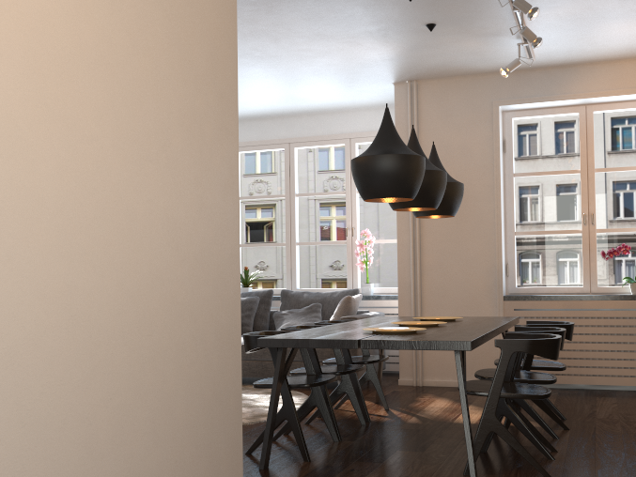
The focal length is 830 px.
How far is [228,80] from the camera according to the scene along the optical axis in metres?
2.62

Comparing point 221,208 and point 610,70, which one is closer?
point 221,208

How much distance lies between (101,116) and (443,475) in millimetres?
2852

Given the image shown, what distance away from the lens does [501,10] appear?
227 inches

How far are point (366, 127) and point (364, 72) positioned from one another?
150cm

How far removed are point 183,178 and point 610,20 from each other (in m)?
4.67

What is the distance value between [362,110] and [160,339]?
274 inches

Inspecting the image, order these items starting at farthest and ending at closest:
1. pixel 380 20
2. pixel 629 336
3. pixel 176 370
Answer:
pixel 629 336, pixel 380 20, pixel 176 370

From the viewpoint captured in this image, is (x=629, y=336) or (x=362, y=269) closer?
(x=629, y=336)

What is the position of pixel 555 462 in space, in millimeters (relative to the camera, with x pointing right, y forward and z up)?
(1245, 4397, -1176)

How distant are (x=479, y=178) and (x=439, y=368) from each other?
1739mm

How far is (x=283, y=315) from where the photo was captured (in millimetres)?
8138

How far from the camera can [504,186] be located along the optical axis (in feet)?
25.1

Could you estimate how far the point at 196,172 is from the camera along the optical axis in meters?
2.39

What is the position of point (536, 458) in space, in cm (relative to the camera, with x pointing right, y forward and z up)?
(117, 449, -118)

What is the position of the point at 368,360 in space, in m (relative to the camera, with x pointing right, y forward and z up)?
(0.35, 5.83, -0.85)

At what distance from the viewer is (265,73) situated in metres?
7.30

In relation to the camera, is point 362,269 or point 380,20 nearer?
point 380,20

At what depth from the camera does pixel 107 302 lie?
192 cm

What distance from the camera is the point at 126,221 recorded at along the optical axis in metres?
2.01

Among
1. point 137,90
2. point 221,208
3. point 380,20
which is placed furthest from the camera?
point 380,20

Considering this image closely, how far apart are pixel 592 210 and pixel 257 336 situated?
3979 mm

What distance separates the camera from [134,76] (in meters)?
2.08
